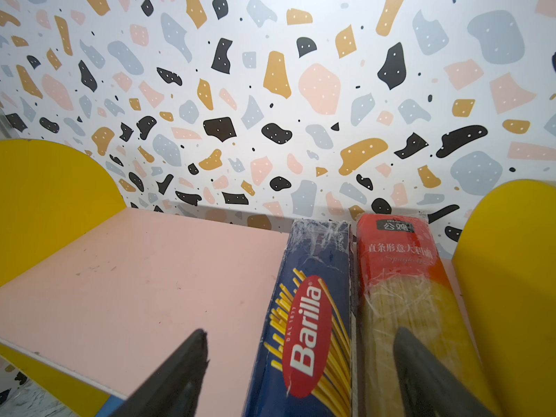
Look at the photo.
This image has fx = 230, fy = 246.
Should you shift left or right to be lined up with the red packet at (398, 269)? right
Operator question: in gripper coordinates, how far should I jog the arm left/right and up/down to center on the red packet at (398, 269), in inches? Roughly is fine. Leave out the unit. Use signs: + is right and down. 4, 2
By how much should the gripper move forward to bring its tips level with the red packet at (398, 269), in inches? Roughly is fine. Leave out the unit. 4
